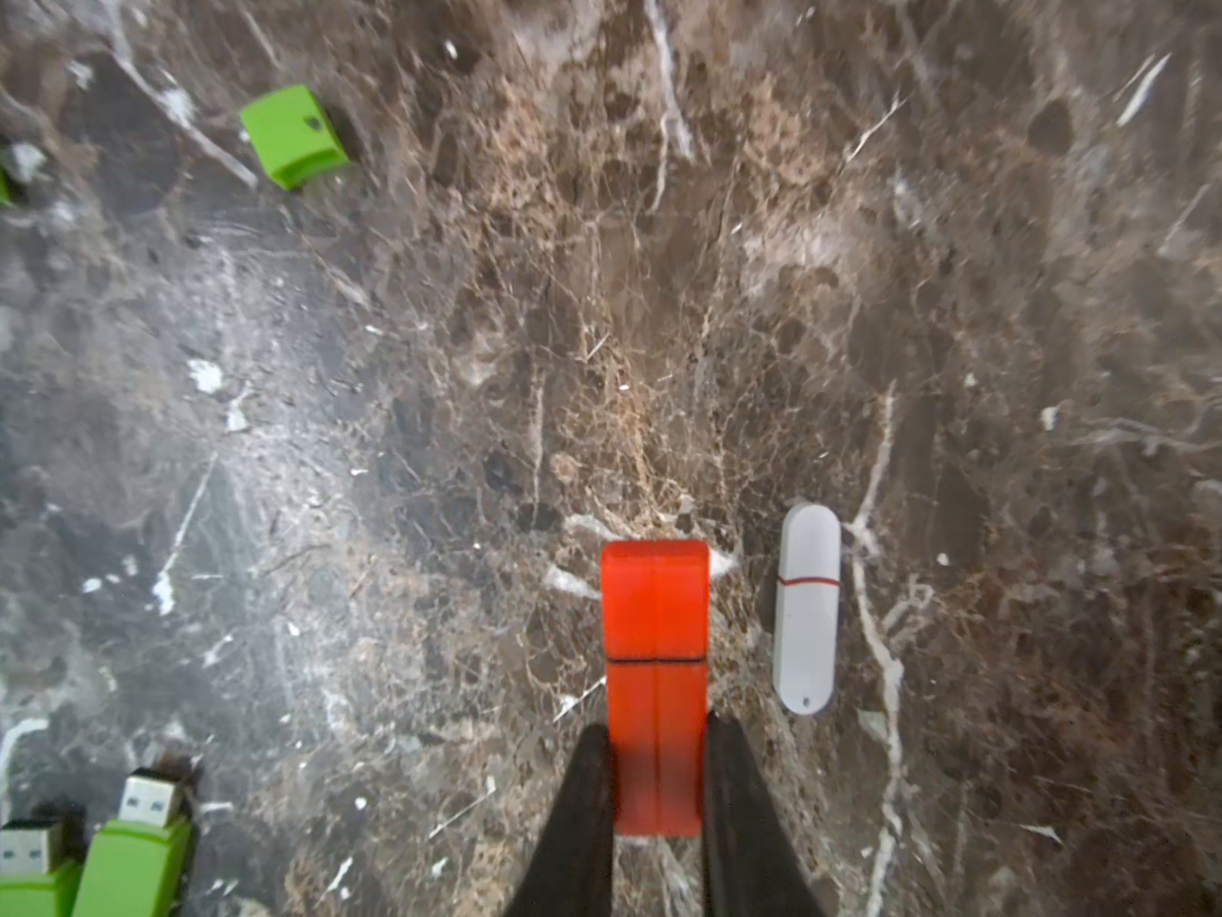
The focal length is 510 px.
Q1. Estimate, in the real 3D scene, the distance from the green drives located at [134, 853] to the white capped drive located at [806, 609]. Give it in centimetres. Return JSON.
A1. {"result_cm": 19.1}

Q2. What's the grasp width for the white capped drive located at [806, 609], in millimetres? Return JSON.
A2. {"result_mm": 19}

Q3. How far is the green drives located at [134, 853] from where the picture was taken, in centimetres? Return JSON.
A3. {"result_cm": 13.5}

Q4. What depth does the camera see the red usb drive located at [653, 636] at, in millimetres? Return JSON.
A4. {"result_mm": 80}

